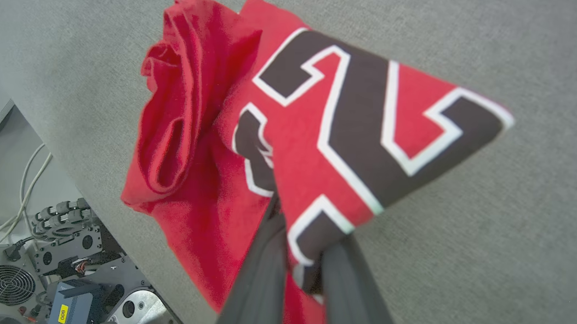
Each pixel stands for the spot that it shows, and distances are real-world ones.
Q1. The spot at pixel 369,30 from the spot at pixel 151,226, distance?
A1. around 0.241m

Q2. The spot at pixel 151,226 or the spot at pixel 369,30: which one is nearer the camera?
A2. the spot at pixel 369,30

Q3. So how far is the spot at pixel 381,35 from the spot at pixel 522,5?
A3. around 0.101m

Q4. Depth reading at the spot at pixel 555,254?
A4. around 0.140m

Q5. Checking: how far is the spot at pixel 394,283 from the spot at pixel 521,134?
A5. around 0.123m

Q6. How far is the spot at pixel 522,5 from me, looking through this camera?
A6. around 0.176m

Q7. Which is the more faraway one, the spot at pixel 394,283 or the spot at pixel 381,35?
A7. the spot at pixel 381,35

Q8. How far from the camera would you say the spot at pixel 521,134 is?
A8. around 0.157m

